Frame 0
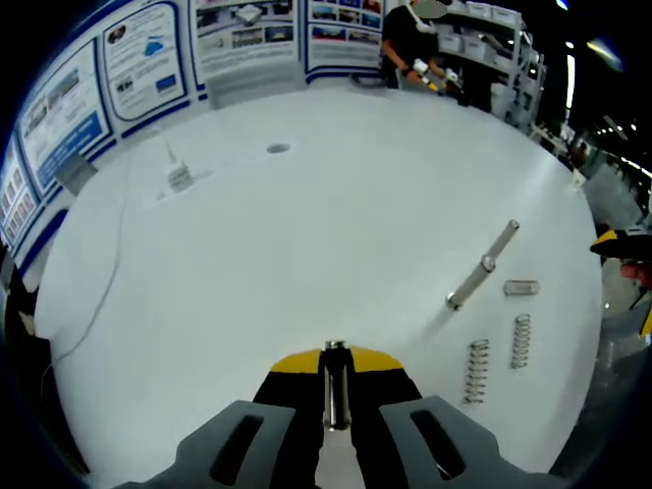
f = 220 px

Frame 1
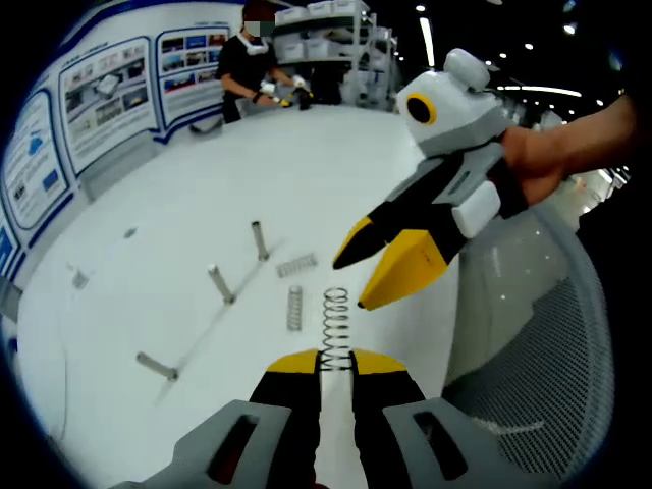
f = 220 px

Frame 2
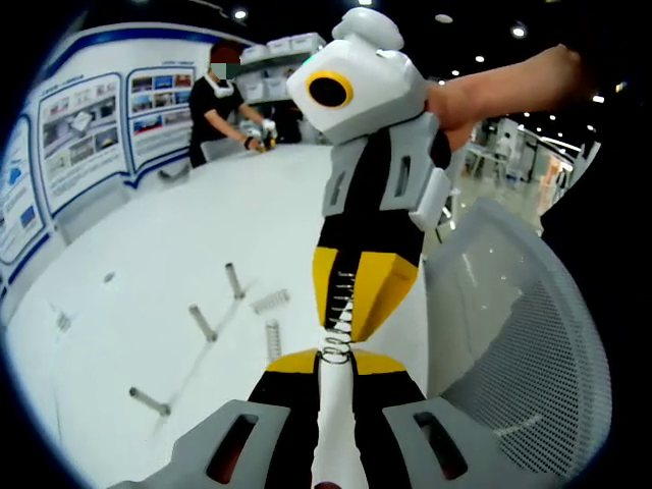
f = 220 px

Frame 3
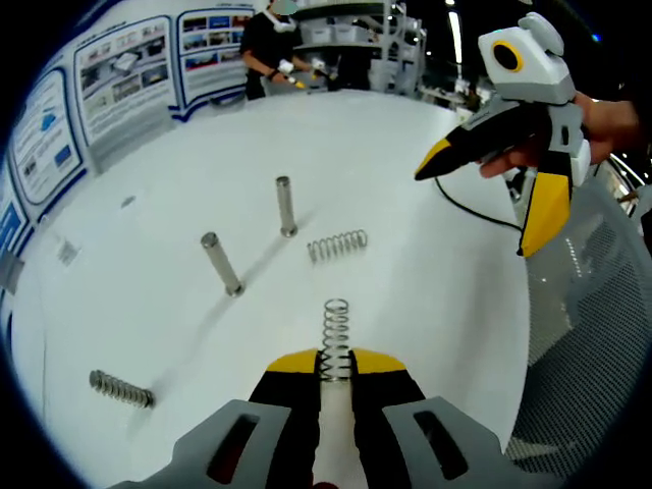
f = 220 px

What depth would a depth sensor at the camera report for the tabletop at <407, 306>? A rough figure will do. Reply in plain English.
It's about 16cm away.

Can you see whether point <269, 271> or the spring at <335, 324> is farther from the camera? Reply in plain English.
That's point <269, 271>.

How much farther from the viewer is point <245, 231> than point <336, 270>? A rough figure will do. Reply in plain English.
Looks like 3cm.

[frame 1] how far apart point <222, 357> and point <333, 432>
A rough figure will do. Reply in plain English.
It's about 13cm.

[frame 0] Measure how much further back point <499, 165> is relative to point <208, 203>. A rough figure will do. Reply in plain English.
The gap is 12cm.

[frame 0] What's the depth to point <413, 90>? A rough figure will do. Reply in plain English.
Approximately 101cm.

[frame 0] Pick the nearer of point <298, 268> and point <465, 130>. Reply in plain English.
That's point <298, 268>.

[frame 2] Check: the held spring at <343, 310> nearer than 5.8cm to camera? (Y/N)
N.

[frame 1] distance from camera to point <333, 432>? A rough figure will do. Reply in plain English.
That's 14cm.

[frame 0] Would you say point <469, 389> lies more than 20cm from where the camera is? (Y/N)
N.

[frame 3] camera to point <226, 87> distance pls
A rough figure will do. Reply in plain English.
The depth is 164cm.

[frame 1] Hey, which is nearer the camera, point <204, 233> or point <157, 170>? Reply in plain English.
Point <204, 233> is closer.

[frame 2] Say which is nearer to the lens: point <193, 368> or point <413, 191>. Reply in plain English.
Point <413, 191>, it seems.

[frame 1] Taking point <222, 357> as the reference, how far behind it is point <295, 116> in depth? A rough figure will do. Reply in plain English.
My estimate is 85cm.

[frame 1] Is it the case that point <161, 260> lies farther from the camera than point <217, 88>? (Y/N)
N.

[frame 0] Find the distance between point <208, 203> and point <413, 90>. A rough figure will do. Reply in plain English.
My estimate is 139cm.

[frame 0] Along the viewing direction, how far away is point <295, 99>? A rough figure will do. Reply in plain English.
That's 63cm.

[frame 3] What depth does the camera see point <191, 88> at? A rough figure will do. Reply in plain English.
133cm, roughly.

